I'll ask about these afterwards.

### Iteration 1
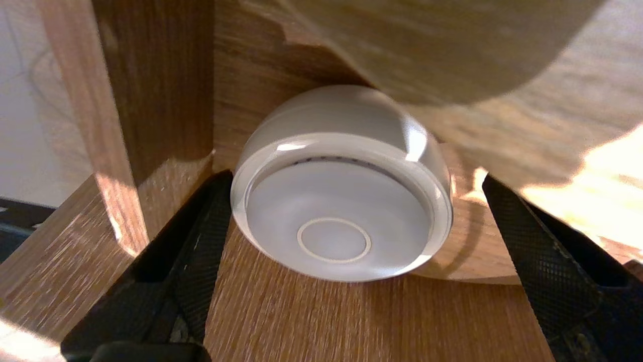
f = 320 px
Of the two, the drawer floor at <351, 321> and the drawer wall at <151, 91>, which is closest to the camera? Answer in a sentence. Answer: Pretty sure it's the drawer wall.
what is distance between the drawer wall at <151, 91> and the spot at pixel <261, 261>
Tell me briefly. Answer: 4.2 inches or so.
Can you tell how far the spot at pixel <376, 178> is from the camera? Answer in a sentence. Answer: I'd say 3.5 inches.

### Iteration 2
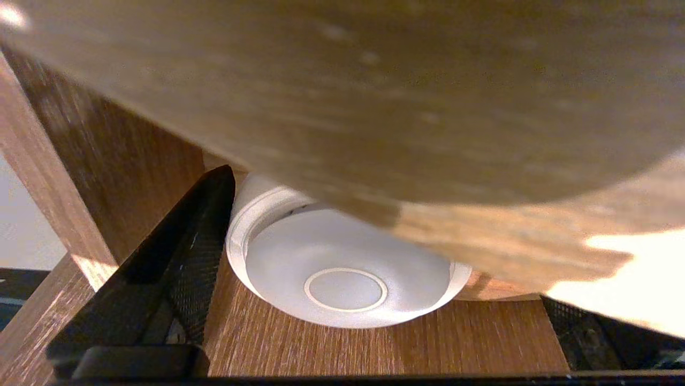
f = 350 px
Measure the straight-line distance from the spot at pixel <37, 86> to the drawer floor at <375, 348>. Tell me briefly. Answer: Just about 6.9 inches.
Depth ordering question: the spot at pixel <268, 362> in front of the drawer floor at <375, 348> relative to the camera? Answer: Yep.
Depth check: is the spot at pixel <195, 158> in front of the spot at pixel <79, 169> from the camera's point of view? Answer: Nope.

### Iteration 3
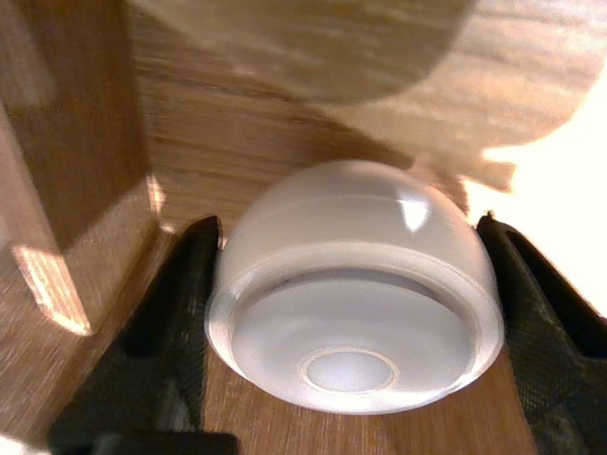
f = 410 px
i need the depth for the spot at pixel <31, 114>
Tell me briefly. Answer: Approximately 4.2 inches.
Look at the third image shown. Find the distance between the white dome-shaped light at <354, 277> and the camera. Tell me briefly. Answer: 3.2 inches or so.
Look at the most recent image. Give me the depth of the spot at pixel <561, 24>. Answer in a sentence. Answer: I'd estimate 4.8 inches.
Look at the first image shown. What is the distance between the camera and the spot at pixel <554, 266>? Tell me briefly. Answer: 3.1 inches from the camera.
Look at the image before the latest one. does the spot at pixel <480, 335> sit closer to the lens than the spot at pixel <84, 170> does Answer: Nope.
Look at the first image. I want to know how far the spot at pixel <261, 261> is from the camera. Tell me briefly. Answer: 7.1 inches or so.
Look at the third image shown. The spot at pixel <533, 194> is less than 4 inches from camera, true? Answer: Nope.
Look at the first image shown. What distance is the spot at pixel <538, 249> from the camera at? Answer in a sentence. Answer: It's roughly 3.4 inches from the lens.
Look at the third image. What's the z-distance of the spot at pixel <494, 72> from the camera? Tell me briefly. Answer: Approximately 5.3 inches.
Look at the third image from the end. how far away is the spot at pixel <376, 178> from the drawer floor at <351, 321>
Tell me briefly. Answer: Just about 5.0 inches.
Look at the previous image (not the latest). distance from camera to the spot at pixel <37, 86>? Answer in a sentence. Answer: The camera is 3.0 inches from the spot at pixel <37, 86>.
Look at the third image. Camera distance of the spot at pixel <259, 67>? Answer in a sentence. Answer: It's about 5.7 inches away.
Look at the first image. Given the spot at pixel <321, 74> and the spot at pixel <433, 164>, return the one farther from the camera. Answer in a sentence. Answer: The more distant is the spot at pixel <321, 74>.
